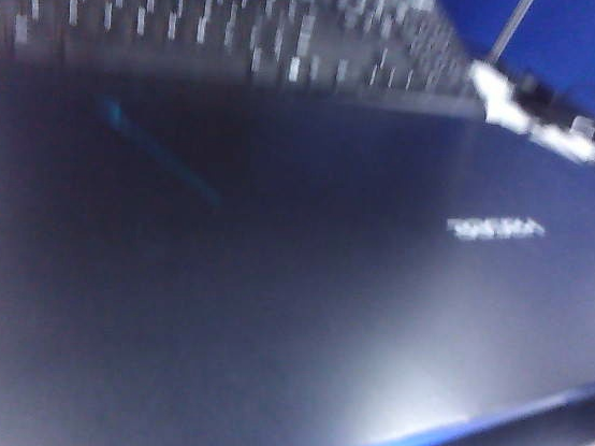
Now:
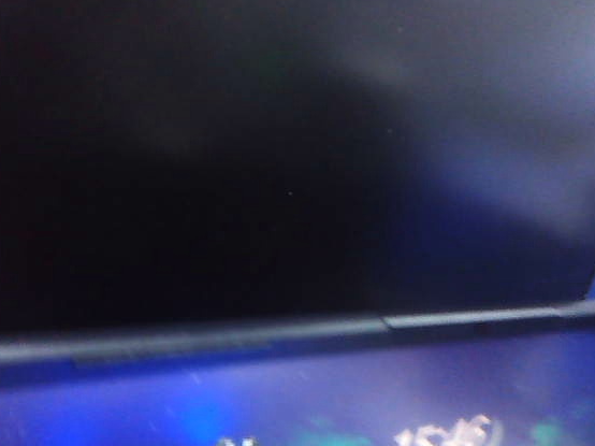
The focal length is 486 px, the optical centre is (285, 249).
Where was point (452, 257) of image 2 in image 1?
out of view
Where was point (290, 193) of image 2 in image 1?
out of view
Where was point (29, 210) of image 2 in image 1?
out of view
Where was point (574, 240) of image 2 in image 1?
out of view
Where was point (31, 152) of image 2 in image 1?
out of view
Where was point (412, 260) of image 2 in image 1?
out of view
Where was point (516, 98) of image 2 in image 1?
out of view
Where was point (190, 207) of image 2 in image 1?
out of view
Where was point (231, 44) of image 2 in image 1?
out of view
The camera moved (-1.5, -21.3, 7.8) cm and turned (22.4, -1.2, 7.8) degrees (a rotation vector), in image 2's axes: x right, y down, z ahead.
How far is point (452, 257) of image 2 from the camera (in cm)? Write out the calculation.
In image 1: out of view, so can't triangulate
Estimated depth ≈ 34.0 cm
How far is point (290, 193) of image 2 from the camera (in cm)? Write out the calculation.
In image 1: out of view, so can't triangulate
Estimated depth ≈ 25.2 cm
